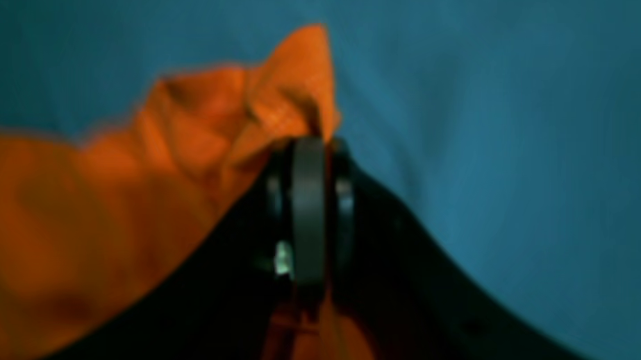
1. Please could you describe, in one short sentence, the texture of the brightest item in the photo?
It is crumpled, with soft folds and ridges.
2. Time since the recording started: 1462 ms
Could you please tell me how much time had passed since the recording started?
1462 ms
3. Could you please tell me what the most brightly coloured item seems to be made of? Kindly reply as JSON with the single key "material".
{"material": "fabric"}
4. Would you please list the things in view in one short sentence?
An orange cloth, a dark gripper and a blue surface behind them are in view.
5. At what distance from the camera does the spot at (x=472, y=359) appear (mm)?
50 mm
6. Given the spot at (x=242, y=224) and the spot at (x=548, y=114), return the one farther from the camera.
the spot at (x=548, y=114)
7. Is the spot at (x=387, y=3) set back farther from the camera than the spot at (x=576, y=50)? Yes or no?
yes
8. Need depth of the spot at pixel (x=534, y=107) from the camera. (Unit: mm)
121 mm
